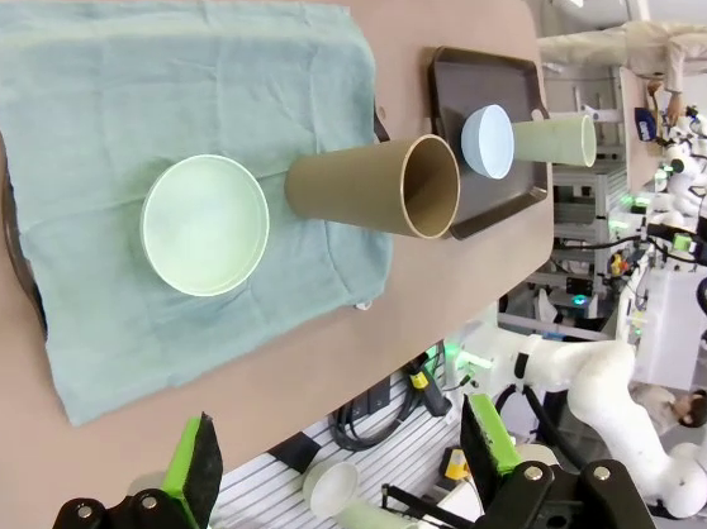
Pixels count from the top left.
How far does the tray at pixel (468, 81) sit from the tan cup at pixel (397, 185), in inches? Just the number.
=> 17.6
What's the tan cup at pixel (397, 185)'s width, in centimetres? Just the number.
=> 6.9
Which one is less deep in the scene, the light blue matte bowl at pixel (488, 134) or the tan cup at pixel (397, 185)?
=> tan cup
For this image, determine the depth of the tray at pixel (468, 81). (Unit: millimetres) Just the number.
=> 685
